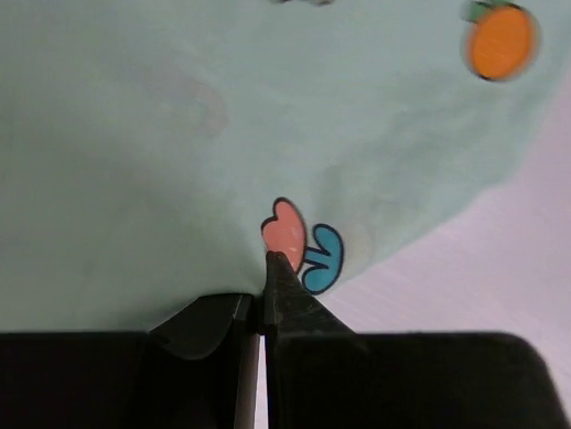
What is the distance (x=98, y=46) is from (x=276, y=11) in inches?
2.89

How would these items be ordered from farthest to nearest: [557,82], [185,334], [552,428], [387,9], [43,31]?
1. [557,82]
2. [387,9]
3. [43,31]
4. [185,334]
5. [552,428]

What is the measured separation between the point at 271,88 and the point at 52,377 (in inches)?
6.64

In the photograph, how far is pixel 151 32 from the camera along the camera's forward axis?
172 millimetres

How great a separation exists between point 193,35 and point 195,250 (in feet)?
0.304

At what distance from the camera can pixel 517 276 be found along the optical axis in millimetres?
226

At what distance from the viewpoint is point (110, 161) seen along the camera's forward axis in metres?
0.183

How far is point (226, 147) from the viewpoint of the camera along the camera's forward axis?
0.619 feet

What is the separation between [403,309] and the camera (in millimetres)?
220

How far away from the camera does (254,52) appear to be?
18.1cm

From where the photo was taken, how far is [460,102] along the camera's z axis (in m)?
0.201

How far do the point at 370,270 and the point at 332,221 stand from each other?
3.3 cm

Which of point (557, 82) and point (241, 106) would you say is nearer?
point (241, 106)

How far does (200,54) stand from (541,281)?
20.6 centimetres

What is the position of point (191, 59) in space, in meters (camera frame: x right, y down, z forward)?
(-0.039, -0.064, 0.177)

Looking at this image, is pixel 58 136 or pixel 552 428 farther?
pixel 58 136

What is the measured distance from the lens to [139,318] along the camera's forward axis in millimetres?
199

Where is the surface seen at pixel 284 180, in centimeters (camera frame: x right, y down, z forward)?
(0.0, -1.6, 19.6)

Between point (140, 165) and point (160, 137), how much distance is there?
0.015 m

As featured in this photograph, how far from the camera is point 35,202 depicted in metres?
0.182

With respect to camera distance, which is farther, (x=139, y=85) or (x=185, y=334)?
(x=139, y=85)

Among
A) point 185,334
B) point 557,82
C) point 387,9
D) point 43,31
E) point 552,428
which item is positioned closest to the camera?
point 552,428

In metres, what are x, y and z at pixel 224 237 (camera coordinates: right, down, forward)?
(-0.028, 0.011, 0.197)
